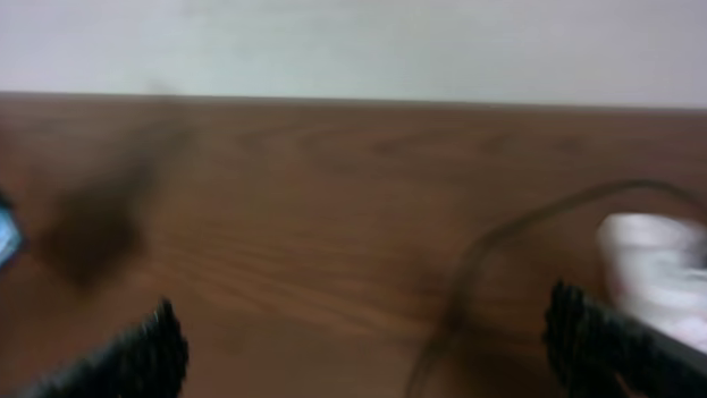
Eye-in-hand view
Prompt: For the log: distance between the point at column 323, row 47 and the point at column 33, row 270?
A: 68.3 centimetres
B: 104.9 centimetres
C: 44.4 centimetres
Response: C

Prompt: Camera-to-point at column 323, row 47 range?
A: 50.9 centimetres
B: 186.6 centimetres
C: 97.4 centimetres
D: 26.6 centimetres
Response: A

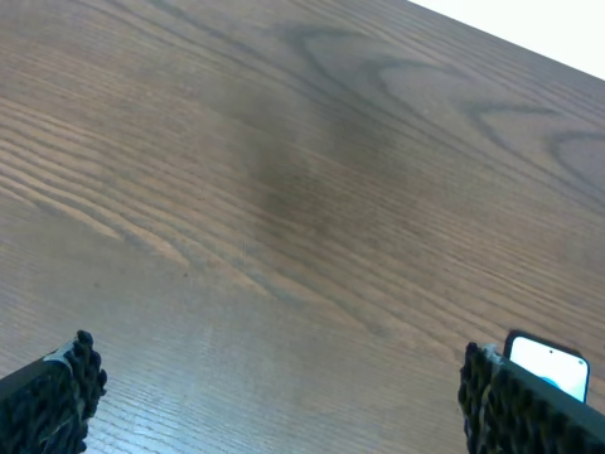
Prompt: For the log: distance between the point at column 250, row 66 and the point at column 362, row 66?
A: 2.8 centimetres
B: 1.4 centimetres
C: 11.4 centimetres
D: 5.7 centimetres
Response: C

Prompt: Camera-to-point at column 107, row 46 range?
A: 15.2 centimetres
B: 9.6 centimetres
C: 24.0 centimetres
D: 37.9 centimetres
Response: D

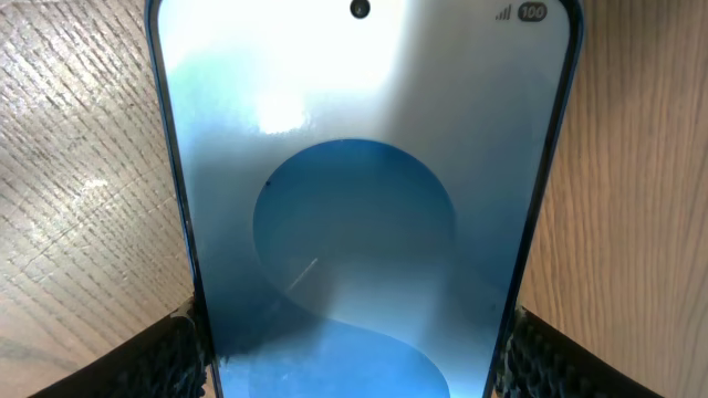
Prompt: For the log: distance between the point at column 545, row 90 and the point at column 104, row 254?
A: 19.4 centimetres
B: 13.4 centimetres
Response: A

Prompt: Camera-to-point at column 409, row 313 range?
A: 4.8 centimetres
B: 8.5 centimetres
Response: B

